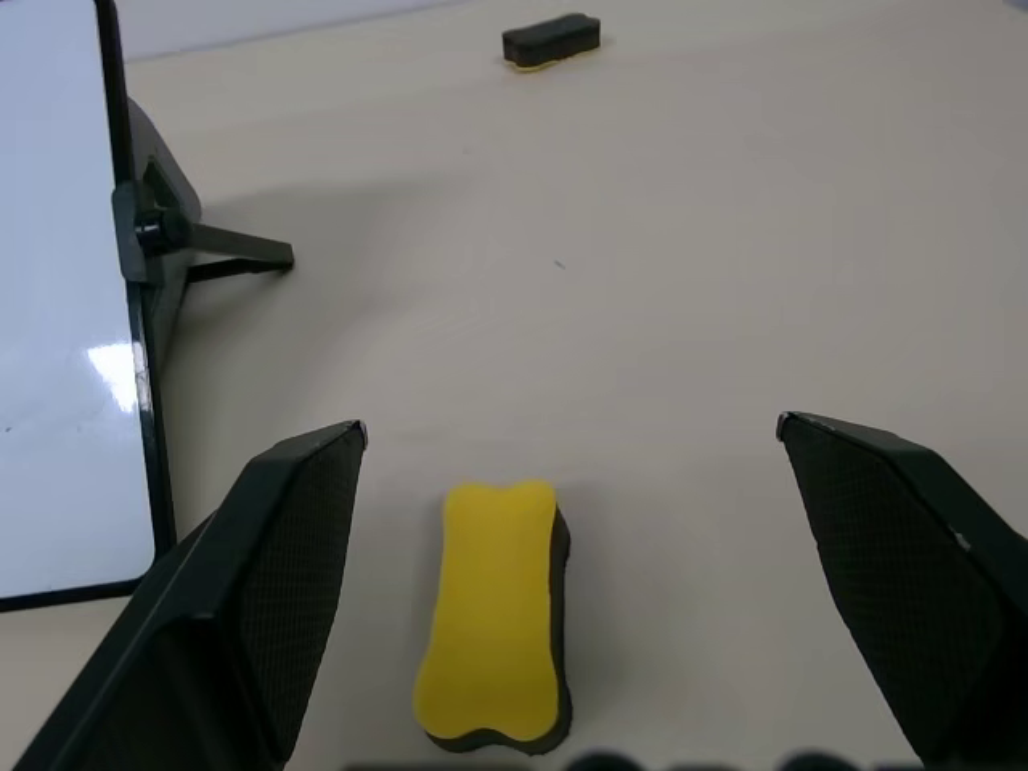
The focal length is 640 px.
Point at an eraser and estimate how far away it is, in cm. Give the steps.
Pixel: (490, 636)
Endpoints: (432, 617), (564, 617)
Apparent span = 564 − 432 = 132 px
Actual span ≈ 3.3 cm
Distance from the camera = focal length × actual span ÷ apparent span = 640 × 3.3 ÷ 132 = 16.0 cm
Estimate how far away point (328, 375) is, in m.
0.24
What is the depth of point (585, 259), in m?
0.27
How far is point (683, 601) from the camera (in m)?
0.16
